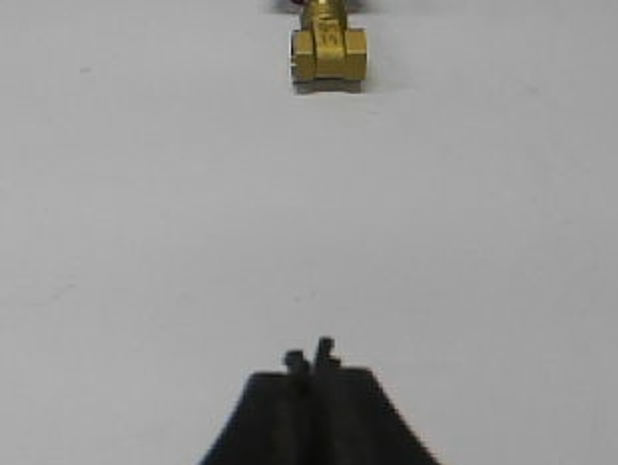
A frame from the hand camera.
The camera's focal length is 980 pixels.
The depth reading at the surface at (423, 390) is 36.3 centimetres.
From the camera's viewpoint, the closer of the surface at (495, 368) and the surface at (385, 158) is the surface at (495, 368).
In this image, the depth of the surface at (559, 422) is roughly 35.8 centimetres.
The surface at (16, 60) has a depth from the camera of 46.3 centimetres.
